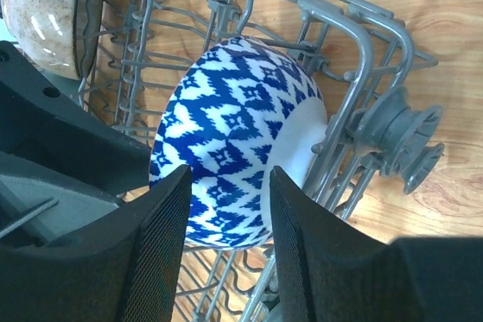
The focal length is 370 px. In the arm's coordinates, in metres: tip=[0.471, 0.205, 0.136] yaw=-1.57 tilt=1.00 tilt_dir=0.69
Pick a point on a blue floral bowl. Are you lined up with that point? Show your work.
Blue floral bowl: pixel (244, 119)
Going straight down, the gripper lands at: (232, 171)
Offset right in the image ~ 0.000 m
Offset up in the image ~ 0.020 m
Image right, in the arm's axes = (cos(yaw), sin(yaw)) = (cos(-1.57), sin(-1.57)) = (0.001, -1.000)
Image up, in the arm's axes = (-sin(yaw), cos(yaw)) = (1.000, 0.001)
Move = offset right * image right + offset up * image up = 0.000 * (0.001, -1.000) + 0.020 * (1.000, 0.001) = (0.020, 0.000) m
New position = tip + move = (0.471, 0.205) + (0.020, 0.000) = (0.491, 0.205) m
Length of the move = sqrt(0.020**2 + 0.000**2) = 0.02000 m
Lined up (within 0.02 m)? 0.02000 >= 0.02, so no
